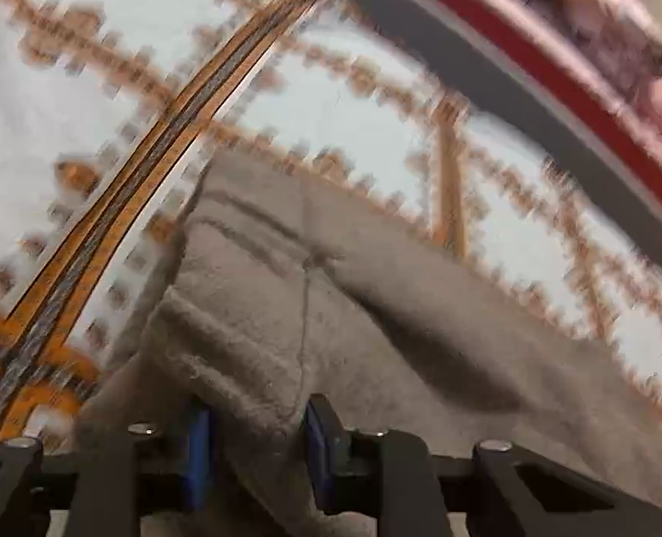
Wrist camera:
depth of the spot at pixel 17,124	23 centimetres
d(the spot at pixel 650,365, the spot at pixel 17,124)	58 centimetres
farther one between the spot at pixel 650,250 and the spot at pixel 503,524	the spot at pixel 650,250
the spot at pixel 503,524 distance from the spot at pixel 471,98	116 centimetres
3D dist the spot at pixel 487,211 to the spot at pixel 650,250	110 centimetres
the spot at pixel 471,98 camera range	113 centimetres
depth to the spot at pixel 602,518	7 centimetres
depth at the spot at pixel 487,211	47 centimetres
